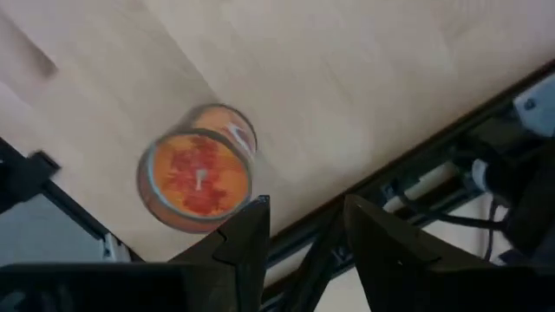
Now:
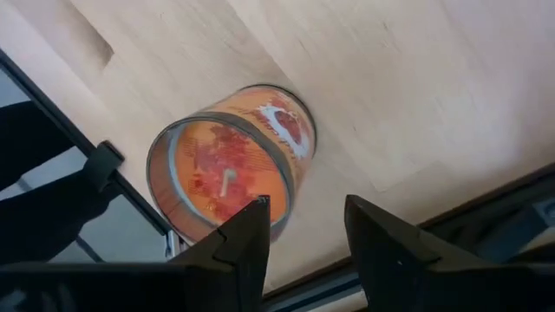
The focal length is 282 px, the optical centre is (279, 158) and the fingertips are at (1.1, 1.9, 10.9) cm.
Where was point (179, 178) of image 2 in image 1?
[154, 177]
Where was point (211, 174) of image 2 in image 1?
[184, 173]
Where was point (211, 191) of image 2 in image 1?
[183, 186]
